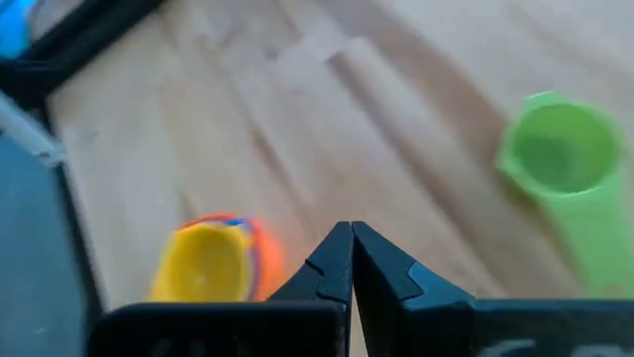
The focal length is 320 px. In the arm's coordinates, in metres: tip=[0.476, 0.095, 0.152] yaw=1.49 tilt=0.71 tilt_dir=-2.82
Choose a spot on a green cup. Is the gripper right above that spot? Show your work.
Green cup: at (560, 160)
Going straight down, the gripper lands at: (403, 257)
Offset right in the image ≈ 0.118 m
Offset up in the image ≈ 0.067 m
Image right, in the arm's axes = (cos(yaw), sin(yaw)) = (cos(1.49), sin(1.49)) = (0.081, 0.997)
Image up, in the arm's axes = (-sin(yaw), cos(yaw)) = (-0.997, 0.081)
Move = offset right × image right + offset up × image up = 0.118 × (0.081, 0.997) + 0.067 × (-0.997, 0.081) = (-0.057, 0.123) m
Goal = tip + move = (0.476, 0.095) + (-0.057, 0.123) = (0.419, 0.218) m
Length of the move = √((-0.057)² + 0.123²) = 0.136 m
Lined up (within 0.02 m)? 0.136 ≥ 0.02, so no
